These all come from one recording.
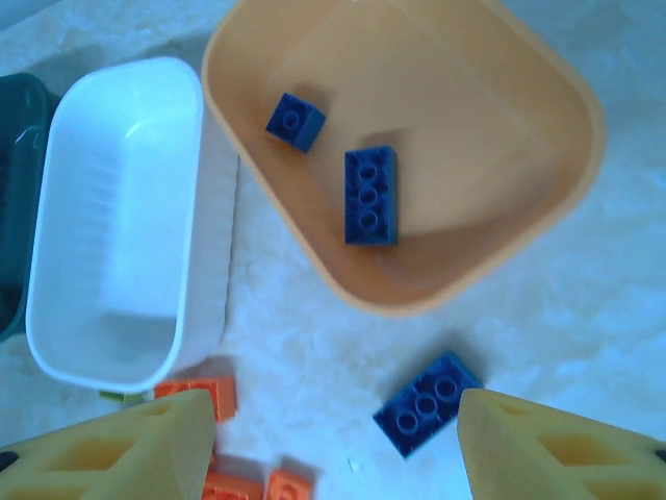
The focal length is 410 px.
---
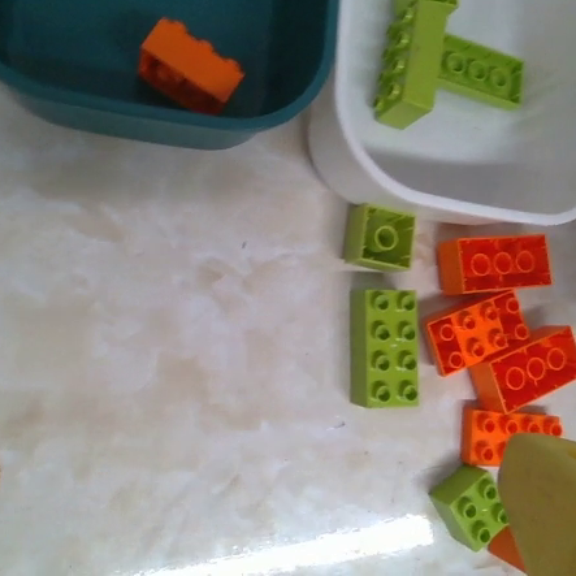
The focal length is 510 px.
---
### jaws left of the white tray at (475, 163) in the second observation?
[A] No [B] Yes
[B] Yes

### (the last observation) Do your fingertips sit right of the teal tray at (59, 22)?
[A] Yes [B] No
[A] Yes

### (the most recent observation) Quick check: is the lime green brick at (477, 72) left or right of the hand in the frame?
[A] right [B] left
[A] right

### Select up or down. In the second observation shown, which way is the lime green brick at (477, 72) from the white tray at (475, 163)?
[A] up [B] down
[A] up

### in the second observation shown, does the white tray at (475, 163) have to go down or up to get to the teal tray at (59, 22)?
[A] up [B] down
[A] up

